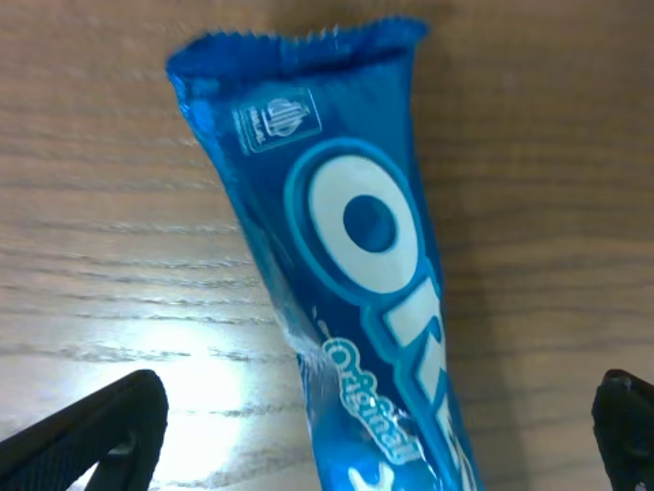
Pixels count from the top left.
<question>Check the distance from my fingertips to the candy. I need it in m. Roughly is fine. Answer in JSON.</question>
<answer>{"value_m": 0.07}</answer>
